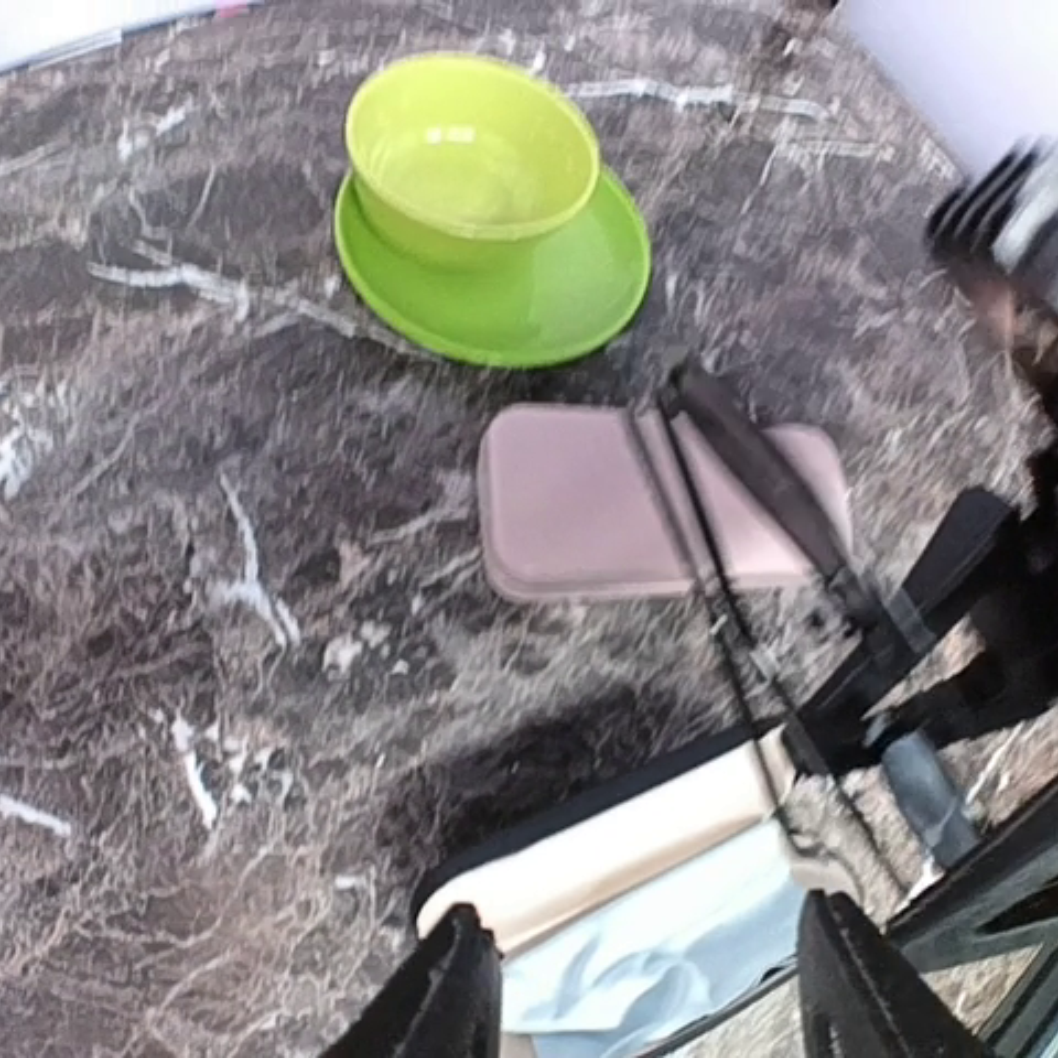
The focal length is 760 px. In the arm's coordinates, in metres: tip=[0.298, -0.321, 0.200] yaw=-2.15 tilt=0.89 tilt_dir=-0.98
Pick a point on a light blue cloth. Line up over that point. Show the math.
Light blue cloth: at (675, 948)
Where the gripper would land: (455, 869)
Offset right in the image ≈ 0.086 m
Offset up in the image ≈ -0.035 m
Image right, in the arm's axes = (cos(yaw), sin(yaw)) = (cos(-2.15), sin(-2.15)) = (-0.547, -0.837)
Image up, in the arm's axes = (-sin(yaw), cos(yaw)) = (0.837, -0.547)
Move = offset right × image right + offset up × image up = 0.086 × (-0.547, -0.837) + (-0.035) × (0.837, -0.547) = (-0.076, -0.053) m
Goal = tip + move = (0.298, -0.321) + (-0.076, -0.053) = (0.222, -0.374) m
Length of the move = √((-0.076)² + (-0.053)²) = 0.093 m
Lined up before moving (within 0.02 m)? 0.093 ≥ 0.02, so no
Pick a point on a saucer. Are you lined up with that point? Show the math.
Saucer: at (536, 309)
Where the gripper would land: (455, 869)
Offset right in the image ≈ 0.028 m
Offset up in the image ≈ 0.235 m
Image right, in the arm's axes = (cos(yaw), sin(yaw)) = (cos(-2.15), sin(-2.15)) = (-0.547, -0.837)
Image up, in the arm's axes = (-sin(yaw), cos(yaw)) = (0.837, -0.547)
Move = offset right × image right + offset up × image up = 0.028 × (-0.547, -0.837) + 0.235 × (0.837, -0.547) = (0.181, -0.152) m
Goal = tip + move = (0.298, -0.321) + (0.181, -0.152) = (0.479, -0.473) m
Length of the move = √(0.181² + (-0.152)²) = 0.236 m
Lined up (within 0.02 m)? 0.236 ≥ 0.02, so no
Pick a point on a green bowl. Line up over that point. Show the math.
Green bowl: at (472, 159)
Where the gripper would land: (455, 869)
Offset right in the image ≈ -0.014 m, after correcting for the viewing angle (in raw pixels, the point is right of the landing spot)
Offset up in the image ≈ 0.310 m
Image right, in the arm's axes = (cos(yaw), sin(yaw)) = (cos(-2.15), sin(-2.15)) = (-0.547, -0.837)
Image up, in the arm's axes = (-sin(yaw), cos(yaw)) = (0.837, -0.547)
Move = offset right × image right + offset up × image up = -0.014 × (-0.547, -0.837) + 0.310 × (0.837, -0.547) = (0.267, -0.158) m
Goal = tip + move = (0.298, -0.321) + (0.267, -0.158) = (0.565, -0.479) m
Length of the move = √(0.267² + (-0.158)²) = 0.310 m
Lined up before moving (within 0.02 m)? 0.310 ≥ 0.02, so no
